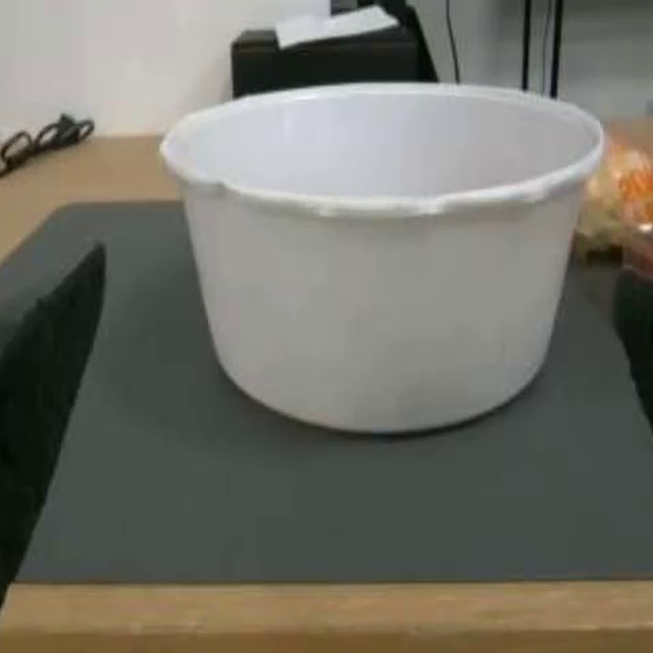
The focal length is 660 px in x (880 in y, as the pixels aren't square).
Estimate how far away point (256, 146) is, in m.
0.426
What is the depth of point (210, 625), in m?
0.243
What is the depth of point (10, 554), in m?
0.094
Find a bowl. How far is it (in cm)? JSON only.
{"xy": [382, 253], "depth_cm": 26.1}
